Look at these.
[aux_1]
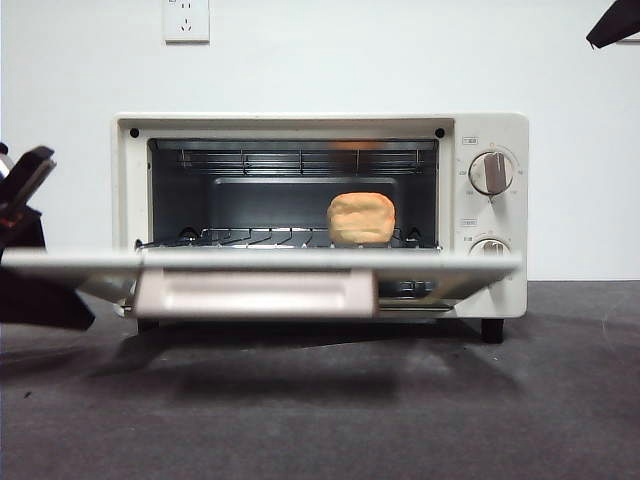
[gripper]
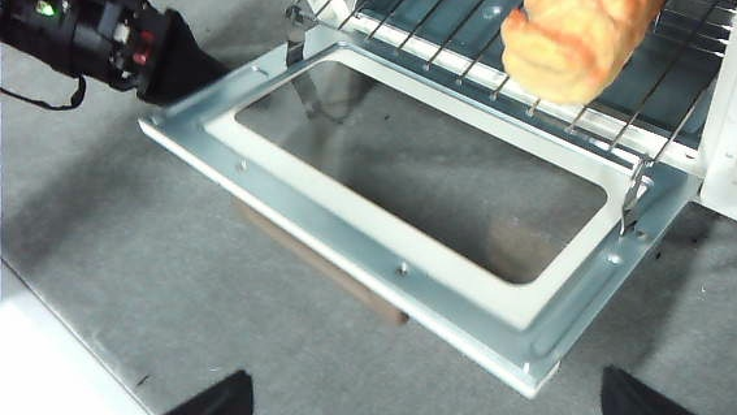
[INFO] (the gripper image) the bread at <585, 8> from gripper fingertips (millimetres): 219
